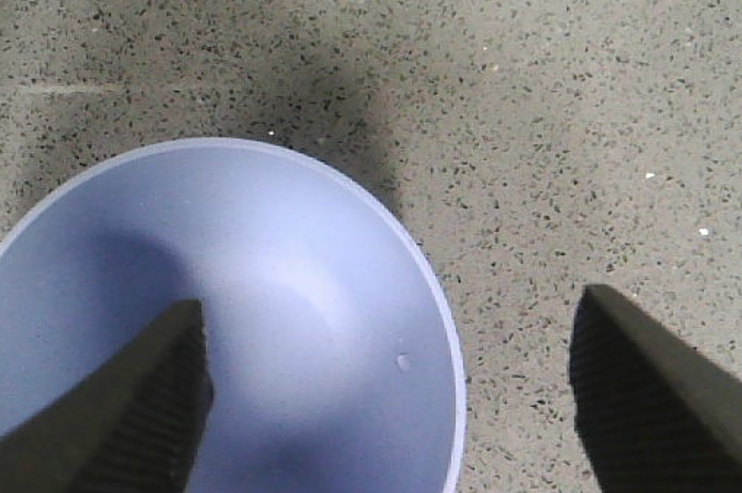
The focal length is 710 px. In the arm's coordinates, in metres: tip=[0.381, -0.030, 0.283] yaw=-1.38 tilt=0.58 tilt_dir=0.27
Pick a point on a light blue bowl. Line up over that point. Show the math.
Light blue bowl: pixel (338, 419)
Where the gripper would land: (415, 330)
Error right in the image ≈ -0.029 m
Error up in the image ≈ -0.030 m
Image right, in the arm's axes = (cos(yaw), sin(yaw)) = (cos(-1.38), sin(-1.38)) = (0.190, -0.982)
Image up, in the arm's axes = (-sin(yaw), cos(yaw)) = (0.982, 0.190)
Move = error right × image right + error up × image up = -0.029 × (0.190, -0.982) + (-0.030) × (0.982, 0.190) = (-0.035, 0.023) m
New position = tip + move = (0.381, -0.030) + (-0.035, 0.023) = (0.346, -0.007) m
Length of the move = √((-0.035)² + 0.023²) = 0.042 m
Lined up before the move (within 0.02 m)? 0.042 ≥ 0.02, so no
